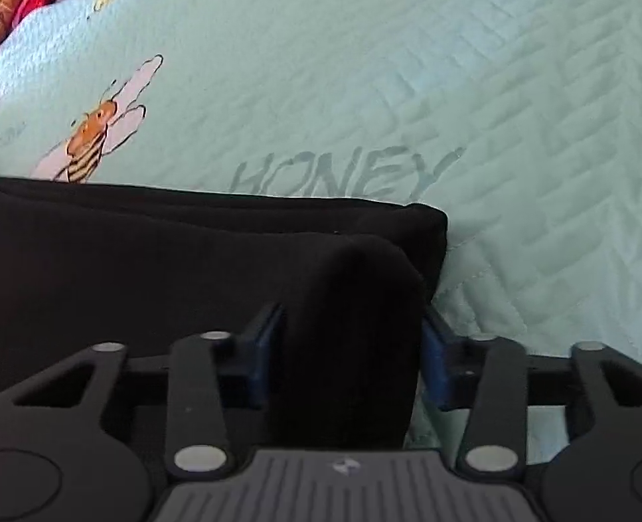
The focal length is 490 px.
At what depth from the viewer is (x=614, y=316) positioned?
153 millimetres

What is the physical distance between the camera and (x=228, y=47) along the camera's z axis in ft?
1.215

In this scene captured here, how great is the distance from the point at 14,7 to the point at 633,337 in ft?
4.560

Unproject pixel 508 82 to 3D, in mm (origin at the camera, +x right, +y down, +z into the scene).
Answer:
(94, -88, 223)

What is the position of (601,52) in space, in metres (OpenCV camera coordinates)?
(0.141, -0.102, 0.203)

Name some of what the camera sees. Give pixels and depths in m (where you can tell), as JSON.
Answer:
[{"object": "black garment", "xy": [115, 267]}, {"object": "word HONEY", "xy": [341, 175], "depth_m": 0.246}]

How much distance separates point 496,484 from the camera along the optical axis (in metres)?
0.057

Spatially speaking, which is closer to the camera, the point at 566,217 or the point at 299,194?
the point at 566,217

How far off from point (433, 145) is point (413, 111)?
0.092 feet

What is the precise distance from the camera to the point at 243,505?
5.6cm

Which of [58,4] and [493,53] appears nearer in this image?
[493,53]

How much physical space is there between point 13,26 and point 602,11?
1.325 metres

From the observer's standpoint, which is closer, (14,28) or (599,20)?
(599,20)

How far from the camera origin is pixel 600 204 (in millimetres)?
173

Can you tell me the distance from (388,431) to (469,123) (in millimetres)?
152

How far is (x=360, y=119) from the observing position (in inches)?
10.19

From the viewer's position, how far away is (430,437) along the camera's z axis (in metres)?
0.143

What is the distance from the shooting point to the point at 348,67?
0.938ft
